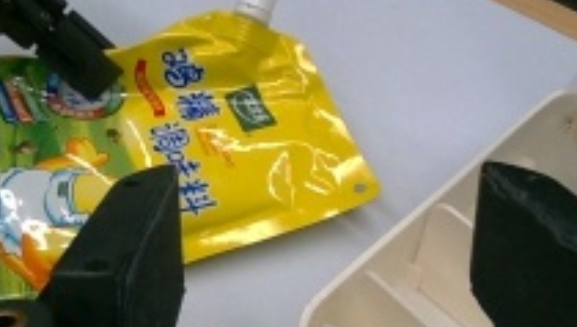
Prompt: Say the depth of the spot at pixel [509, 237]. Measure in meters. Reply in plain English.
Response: The distance between the lens and the spot at pixel [509, 237] is 0.088m.

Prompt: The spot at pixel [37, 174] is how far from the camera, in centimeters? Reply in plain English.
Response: The camera sees the spot at pixel [37, 174] at a depth of 28.8cm.

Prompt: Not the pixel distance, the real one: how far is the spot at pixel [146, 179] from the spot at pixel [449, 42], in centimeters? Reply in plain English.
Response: From the spot at pixel [146, 179] to the spot at pixel [449, 42] it is 37.5cm.

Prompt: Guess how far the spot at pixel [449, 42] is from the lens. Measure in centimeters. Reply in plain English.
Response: The spot at pixel [449, 42] sits 43.0cm from the camera.

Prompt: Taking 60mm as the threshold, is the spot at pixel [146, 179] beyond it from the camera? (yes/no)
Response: yes

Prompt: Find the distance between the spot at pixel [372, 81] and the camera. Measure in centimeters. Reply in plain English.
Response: The estimated depth of the spot at pixel [372, 81] from the camera is 39.4cm.

